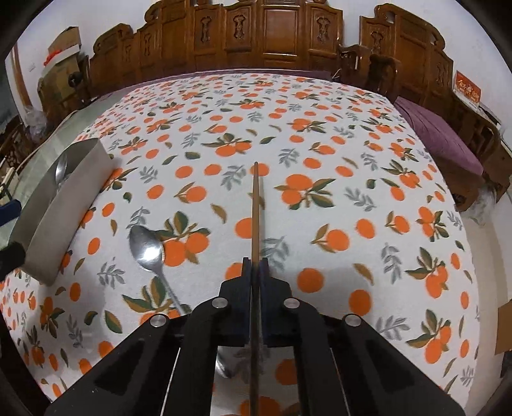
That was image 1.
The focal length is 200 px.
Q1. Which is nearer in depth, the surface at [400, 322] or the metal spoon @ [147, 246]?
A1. The surface at [400, 322]

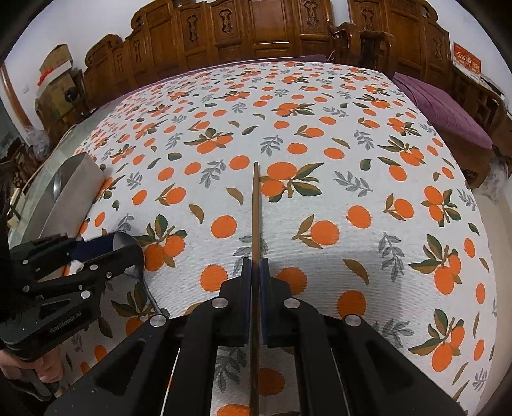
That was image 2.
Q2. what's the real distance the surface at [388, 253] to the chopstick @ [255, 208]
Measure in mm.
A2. Roughly 111 millimeters

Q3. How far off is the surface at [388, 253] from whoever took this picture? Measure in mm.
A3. Roughly 122 millimeters

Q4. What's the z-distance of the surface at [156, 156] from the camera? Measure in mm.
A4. Roughly 233 millimeters

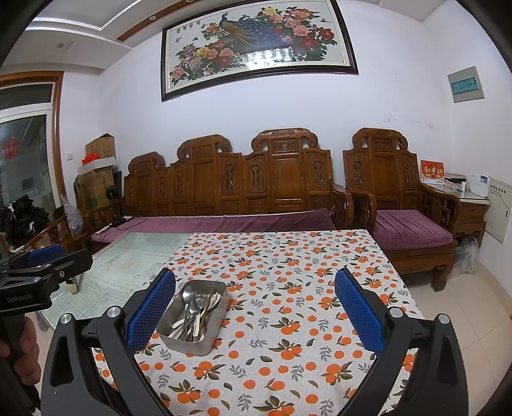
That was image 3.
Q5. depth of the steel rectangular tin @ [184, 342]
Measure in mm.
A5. Roughly 313 millimeters

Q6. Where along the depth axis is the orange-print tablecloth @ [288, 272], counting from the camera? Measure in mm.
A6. Roughly 598 millimeters

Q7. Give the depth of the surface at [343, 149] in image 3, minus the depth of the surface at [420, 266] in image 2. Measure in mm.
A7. 1275 millimeters

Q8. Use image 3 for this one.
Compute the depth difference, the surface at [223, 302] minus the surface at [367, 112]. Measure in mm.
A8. Roughly -796 millimeters

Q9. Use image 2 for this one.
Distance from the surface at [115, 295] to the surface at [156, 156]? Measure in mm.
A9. Roughly 182 millimeters

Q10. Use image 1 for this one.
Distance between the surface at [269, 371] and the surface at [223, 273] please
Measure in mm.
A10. Roughly 82 millimeters

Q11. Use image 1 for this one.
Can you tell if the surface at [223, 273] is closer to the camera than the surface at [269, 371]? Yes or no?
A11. No

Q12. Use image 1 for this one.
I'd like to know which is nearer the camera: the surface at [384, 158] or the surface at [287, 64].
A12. The surface at [384, 158]

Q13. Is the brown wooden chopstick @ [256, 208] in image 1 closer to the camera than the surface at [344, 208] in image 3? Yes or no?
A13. Yes

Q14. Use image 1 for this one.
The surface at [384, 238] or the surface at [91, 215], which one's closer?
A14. The surface at [384, 238]

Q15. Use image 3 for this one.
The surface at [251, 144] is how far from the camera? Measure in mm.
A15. Roughly 1530 millimeters

